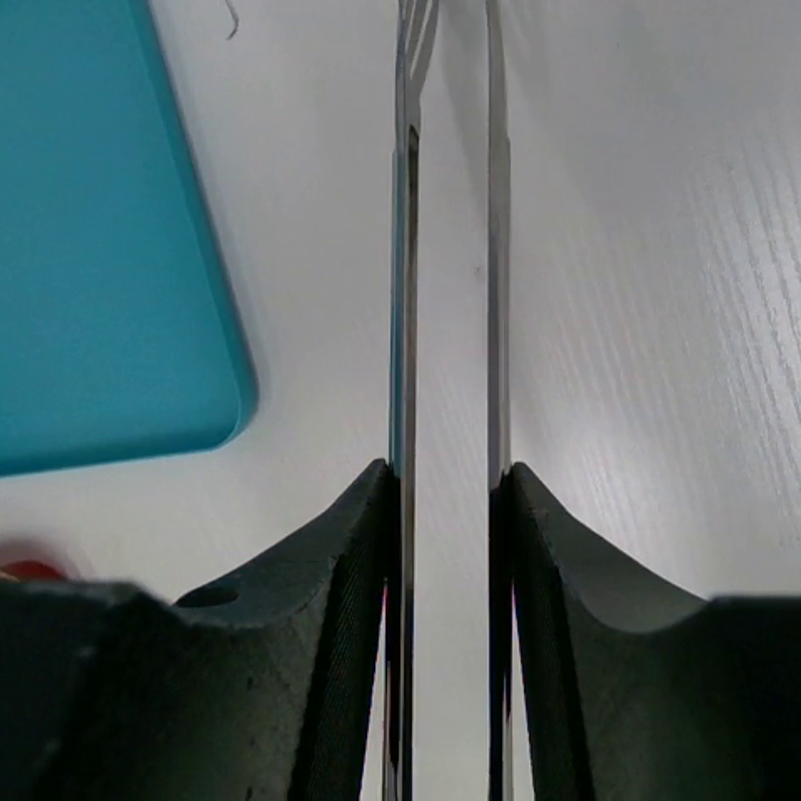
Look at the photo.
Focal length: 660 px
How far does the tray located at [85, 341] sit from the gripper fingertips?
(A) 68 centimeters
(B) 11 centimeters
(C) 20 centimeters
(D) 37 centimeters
(C)
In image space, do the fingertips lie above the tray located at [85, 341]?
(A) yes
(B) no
(B)
